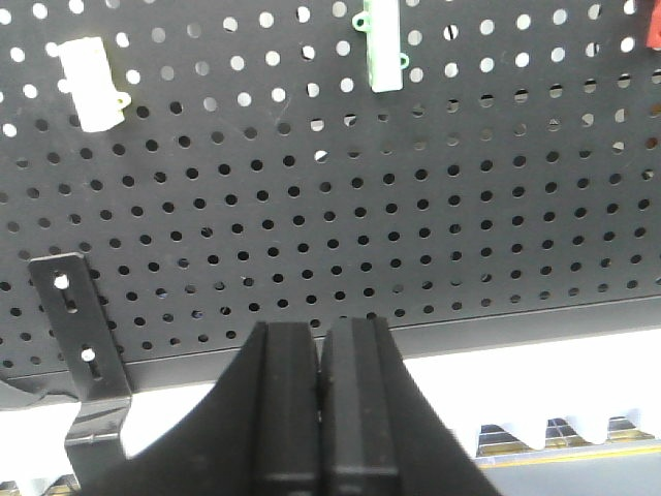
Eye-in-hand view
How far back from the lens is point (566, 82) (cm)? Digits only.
24.8
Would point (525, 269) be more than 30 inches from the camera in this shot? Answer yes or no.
no
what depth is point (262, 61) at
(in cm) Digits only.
23.4
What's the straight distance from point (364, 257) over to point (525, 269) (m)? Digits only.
0.089
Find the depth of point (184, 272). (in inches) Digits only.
10.8
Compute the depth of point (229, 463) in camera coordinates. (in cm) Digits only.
6.5
